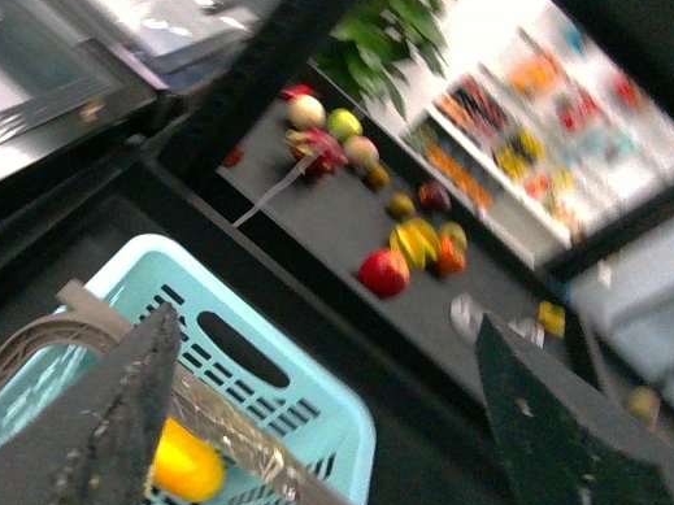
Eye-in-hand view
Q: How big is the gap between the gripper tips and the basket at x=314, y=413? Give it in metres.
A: 0.440m
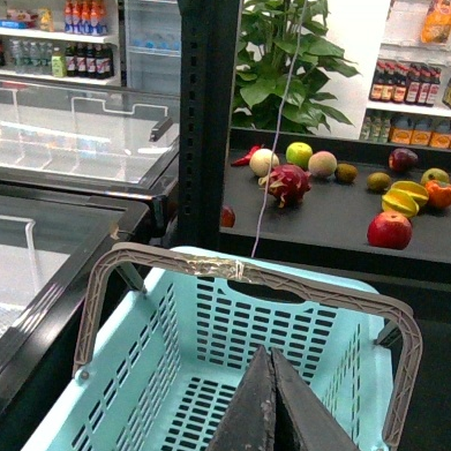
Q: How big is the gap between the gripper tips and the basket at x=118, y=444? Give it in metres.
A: 0.445m
